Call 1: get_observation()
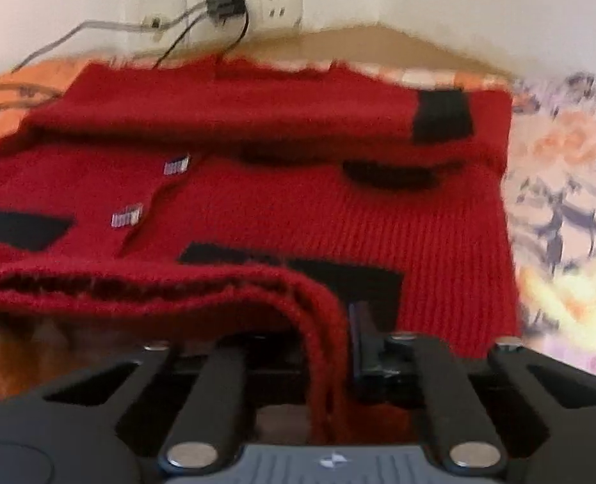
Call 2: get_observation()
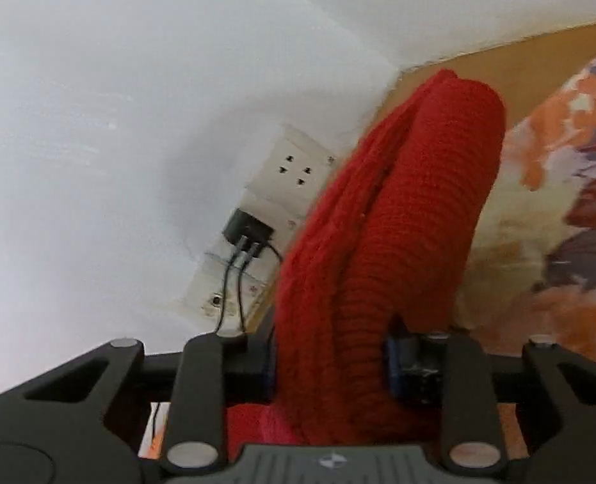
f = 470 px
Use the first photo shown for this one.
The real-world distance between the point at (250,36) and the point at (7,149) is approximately 45 cm.
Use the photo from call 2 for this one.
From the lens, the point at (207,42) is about 54 cm away.
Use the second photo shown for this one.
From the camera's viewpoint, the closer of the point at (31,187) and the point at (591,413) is the point at (591,413).
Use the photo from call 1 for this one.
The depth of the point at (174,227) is 28 cm.
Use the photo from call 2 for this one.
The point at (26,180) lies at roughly 51 cm from the camera.
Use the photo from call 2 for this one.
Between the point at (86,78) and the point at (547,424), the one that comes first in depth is the point at (547,424).
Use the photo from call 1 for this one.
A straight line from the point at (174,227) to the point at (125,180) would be 8 cm long.
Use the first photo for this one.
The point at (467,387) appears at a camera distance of 8 cm.
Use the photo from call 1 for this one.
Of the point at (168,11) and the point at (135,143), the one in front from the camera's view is the point at (135,143).
